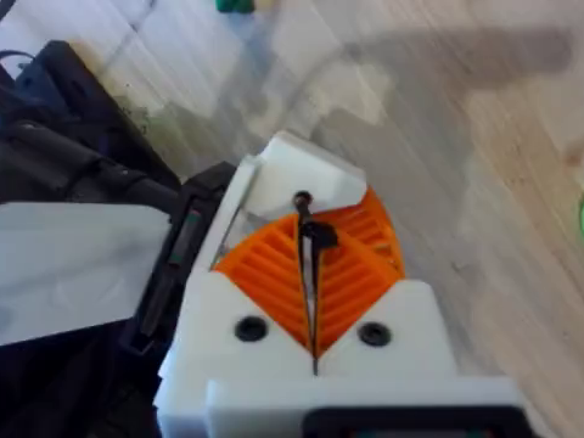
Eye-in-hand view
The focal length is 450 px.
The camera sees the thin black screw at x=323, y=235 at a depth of 17.8 cm.
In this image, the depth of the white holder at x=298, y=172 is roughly 20.7 cm.
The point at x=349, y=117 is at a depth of 37.4 cm.
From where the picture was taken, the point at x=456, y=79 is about 34.7 cm away.
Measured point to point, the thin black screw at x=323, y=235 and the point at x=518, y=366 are 34.4 cm apart.
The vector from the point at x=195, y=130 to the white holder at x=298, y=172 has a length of 22.8 cm.
